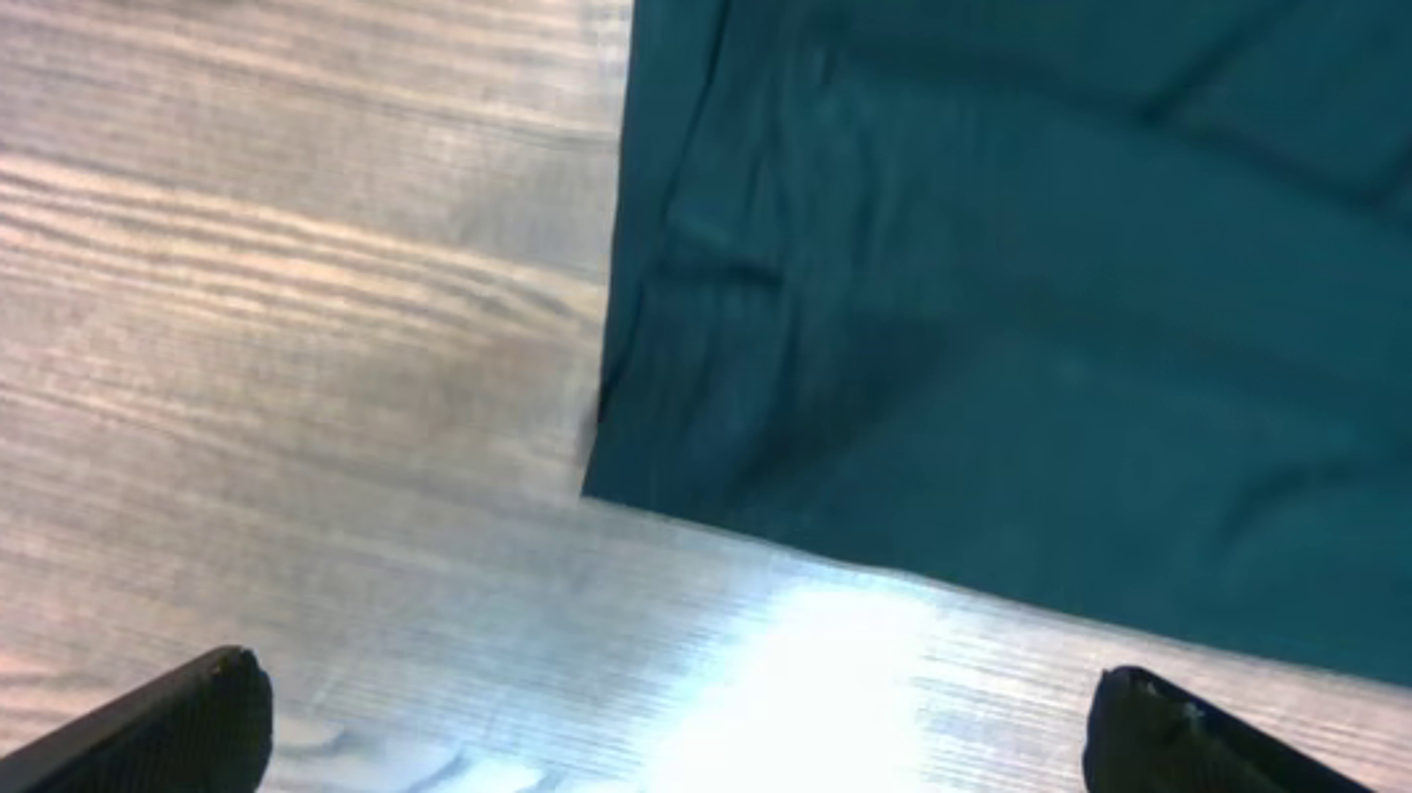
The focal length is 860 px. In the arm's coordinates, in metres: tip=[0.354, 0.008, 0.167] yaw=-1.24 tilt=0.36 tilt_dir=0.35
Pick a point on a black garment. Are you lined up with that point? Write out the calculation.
Black garment: pixel (1066, 329)
Where the gripper would land: (684, 444)
Error right in the picture ≈ 0.118 m
Error up in the picture ≈ 0.038 m
Picture right, in the arm's axes = (cos(yaw), sin(yaw)) = (cos(-1.24), sin(-1.24)) = (0.325, -0.946)
Picture up, in the arm's axes = (-sin(yaw), cos(yaw)) = (0.946, 0.325)
Move = error right × picture right + error up × picture up = 0.118 × (0.325, -0.946) + 0.038 × (0.946, 0.325) = (0.074, -0.099) m
Goal = tip + move = (0.354, 0.008) + (0.074, -0.099) = (0.428, -0.091) m
Length of the move = √(0.074² + (-0.099)²) = 0.124 m
Lined up (within 0.02 m)? 0.124 ≥ 0.02, so no
